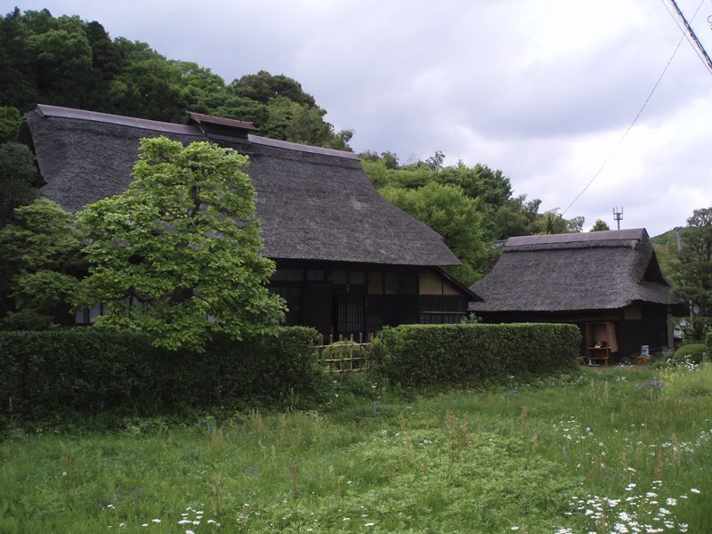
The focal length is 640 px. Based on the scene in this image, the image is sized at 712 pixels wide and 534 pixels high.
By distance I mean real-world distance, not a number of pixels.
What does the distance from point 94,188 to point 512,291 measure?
57.8 feet

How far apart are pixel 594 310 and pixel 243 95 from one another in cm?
3328

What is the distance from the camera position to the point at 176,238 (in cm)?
1051

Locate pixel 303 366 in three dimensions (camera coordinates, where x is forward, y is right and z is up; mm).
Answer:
(11789, -983, -1841)

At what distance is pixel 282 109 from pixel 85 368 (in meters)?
37.6

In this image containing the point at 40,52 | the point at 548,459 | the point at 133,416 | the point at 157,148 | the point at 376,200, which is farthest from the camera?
the point at 40,52

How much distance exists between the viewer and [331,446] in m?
8.44

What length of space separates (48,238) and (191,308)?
2.74 m

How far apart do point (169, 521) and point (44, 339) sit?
4698 millimetres

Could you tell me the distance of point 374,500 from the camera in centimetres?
600

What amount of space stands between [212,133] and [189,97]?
21438 mm

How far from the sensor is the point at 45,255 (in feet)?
35.5

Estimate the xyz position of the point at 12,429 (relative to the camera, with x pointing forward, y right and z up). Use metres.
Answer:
(8.66, -4.68, -2.21)

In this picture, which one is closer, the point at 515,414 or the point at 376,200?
the point at 515,414

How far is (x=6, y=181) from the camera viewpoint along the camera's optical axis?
10.6 meters

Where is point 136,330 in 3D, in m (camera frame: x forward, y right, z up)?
(10.59, -3.66, -1.06)

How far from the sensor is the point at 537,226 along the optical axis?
49094mm

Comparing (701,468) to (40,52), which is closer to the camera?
(701,468)

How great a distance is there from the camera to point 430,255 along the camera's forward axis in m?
20.1

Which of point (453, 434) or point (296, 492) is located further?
point (453, 434)

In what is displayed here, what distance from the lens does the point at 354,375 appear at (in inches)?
528

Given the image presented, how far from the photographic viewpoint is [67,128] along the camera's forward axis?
57.8 ft

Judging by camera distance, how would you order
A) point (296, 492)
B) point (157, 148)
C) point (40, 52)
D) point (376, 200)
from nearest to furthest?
point (296, 492) < point (157, 148) < point (376, 200) < point (40, 52)
